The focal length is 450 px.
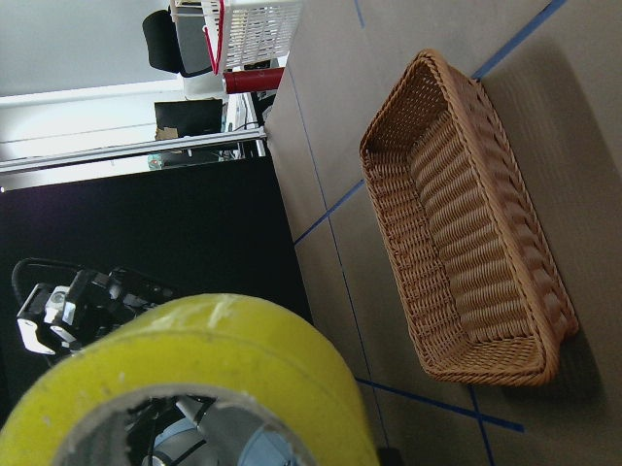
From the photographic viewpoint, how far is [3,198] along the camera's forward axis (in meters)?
1.310

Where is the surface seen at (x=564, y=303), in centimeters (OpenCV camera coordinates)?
(23.8, 6.8, 42.4)

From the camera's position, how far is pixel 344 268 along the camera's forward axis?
1035 millimetres

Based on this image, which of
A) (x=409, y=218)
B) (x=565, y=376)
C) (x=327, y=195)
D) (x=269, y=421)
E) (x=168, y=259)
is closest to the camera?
(x=269, y=421)

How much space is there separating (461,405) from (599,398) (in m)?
0.264

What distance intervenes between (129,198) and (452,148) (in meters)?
1.130

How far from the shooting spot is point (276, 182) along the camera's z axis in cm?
151.8

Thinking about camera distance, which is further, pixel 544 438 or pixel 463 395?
pixel 463 395

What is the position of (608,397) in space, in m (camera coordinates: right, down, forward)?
(0.271, 0.152, 0.408)

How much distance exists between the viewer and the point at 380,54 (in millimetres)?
681

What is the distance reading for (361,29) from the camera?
0.726 meters

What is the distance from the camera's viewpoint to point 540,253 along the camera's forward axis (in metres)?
0.433

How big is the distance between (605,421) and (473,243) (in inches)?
8.62

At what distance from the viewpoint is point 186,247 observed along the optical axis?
1405 mm

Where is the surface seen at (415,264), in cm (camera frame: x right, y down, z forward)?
(14.2, 4.5, 61.6)

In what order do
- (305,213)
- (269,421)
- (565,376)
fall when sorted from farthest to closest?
(305,213)
(565,376)
(269,421)

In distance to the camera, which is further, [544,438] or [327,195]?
[327,195]

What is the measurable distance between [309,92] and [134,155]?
64.5cm

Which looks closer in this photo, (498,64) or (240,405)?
(240,405)

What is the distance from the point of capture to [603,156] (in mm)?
367

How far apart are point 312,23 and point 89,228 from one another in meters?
0.898

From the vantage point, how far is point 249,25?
1188mm

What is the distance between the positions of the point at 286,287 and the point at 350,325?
0.415 metres
